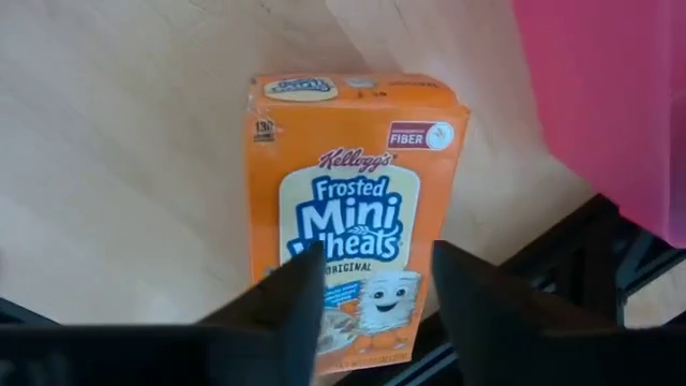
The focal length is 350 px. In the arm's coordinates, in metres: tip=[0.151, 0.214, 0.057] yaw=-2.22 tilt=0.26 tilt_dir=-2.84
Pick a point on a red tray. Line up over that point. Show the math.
Red tray: pixel (611, 97)
Spot straight below the gripper: (378, 253)
Gap right in the image ≈ 0.068 m
Gap up in the image ≈ 0.046 m
Image right, in the arm's axes = (cos(yaw), sin(yaw)) = (cos(-2.22), sin(-2.22)) = (-0.605, -0.797)
Image up, in the arm's axes = (-sin(yaw), cos(yaw)) = (0.797, -0.605)
Move = gap right · image right + gap up · image up = 0.068 · (-0.605, -0.797) + 0.046 · (0.797, -0.605) = (-0.004, -0.082) m
Goal = tip + move = (0.151, 0.214) + (-0.004, -0.082) = (0.147, 0.132) m
Distance to move = √((-0.004)² + (-0.082)²) = 0.082 m
Lined up before the move (within 0.02 m)? 0.082 ≥ 0.02, so no
